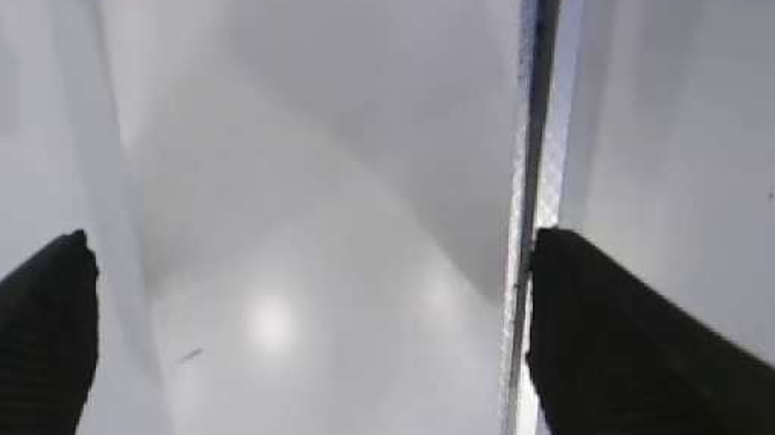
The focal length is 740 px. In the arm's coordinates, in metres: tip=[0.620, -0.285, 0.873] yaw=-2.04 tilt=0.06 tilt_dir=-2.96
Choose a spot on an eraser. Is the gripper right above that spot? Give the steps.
Eraser: pixel (315, 166)
Spot straight below the gripper: (307, 228)
Offset right in the image: about 0.002 m
Offset up in the image: about 0.012 m
Image right, in the arm's axes = (cos(yaw), sin(yaw)) = (cos(-2.04), sin(-2.04)) = (-0.452, -0.892)
Image up, in the arm's axes = (-sin(yaw), cos(yaw)) = (0.892, -0.452)
Move = offset right * image right + offset up * image up = 0.002 * (-0.452, -0.892) + 0.012 * (0.892, -0.452) = (0.010, -0.007) m
New position = tip + move = (0.620, -0.285) + (0.010, -0.007) = (0.630, -0.292) m
Distance to move = sqrt(0.010^2 + (-0.007)^2) = 0.012 m
Lined up (within 0.02 m)? 0.012 < 0.02, so yes
